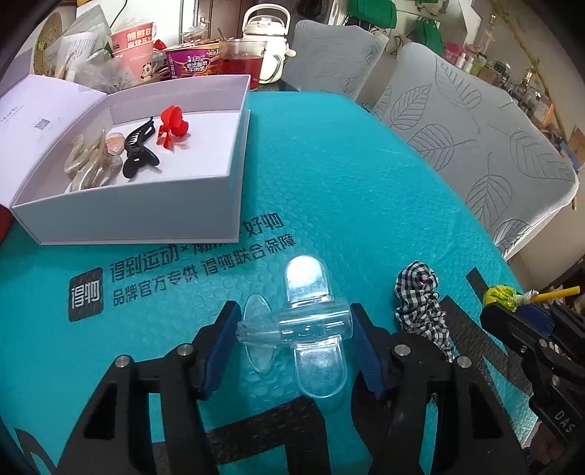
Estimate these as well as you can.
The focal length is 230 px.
From this vantage point, how far off is the black clip at x=137, y=153 in millimeters? Roughly is fine. Just the number.
Answer: 165
The open white box at x=146, y=215 — depth in millimeters? Roughly is fine. Just the number.
Answer: 119
Give the depth of the teal bubble-wrap mat at x=329, y=175 relative to the camera. Report lengths in millimeters. Roughly is fine. Just the number.
Answer: 209
How much depth separates the spot at pixel x=457, y=281 from the red clip at x=172, y=126 in millimeters? Roughly is fine. Just the number.
Answer: 25
What is the depth value of the spot at pixel x=144, y=152 in millimeters? Roughly is fine. Just the number.
Answer: 167
Depth-wise, the spot at pixel x=202, y=230 or the spot at pixel x=273, y=224: which comes first?
Answer: spot at pixel x=202, y=230
how far is the black clip at x=137, y=153 from the open white box at x=146, y=215 in real life
Report lengths in millimeters. Roughly is fine. Just the number.
Answer: 102
